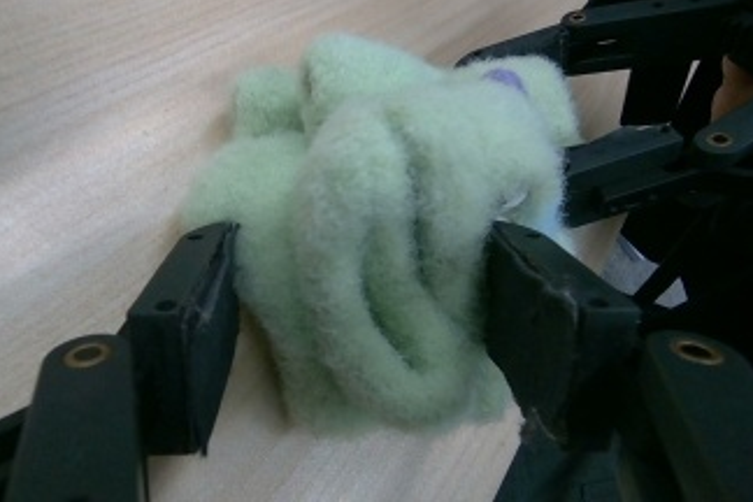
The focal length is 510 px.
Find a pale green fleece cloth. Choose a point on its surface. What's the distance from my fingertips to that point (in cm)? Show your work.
Where the fingertips would meet: pixel (363, 256), depth ≈ 11.4 cm
Pale green fleece cloth: pixel (391, 149), depth ≈ 9.3 cm
Forward = object depth - fingertip depth = 9.3 - 11.4 = -2.1 cm
Right of the fingertips ≈ 0.3 cm
Down from the fingertips ≈ -2.1 cm
Straight-line distance = √(forward² + right² + down²) = √((-2.1)² + 0.3² + (-2.1)²) = 3.0 cm
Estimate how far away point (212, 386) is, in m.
0.08
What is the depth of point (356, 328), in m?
0.10
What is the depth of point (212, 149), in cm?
12.5
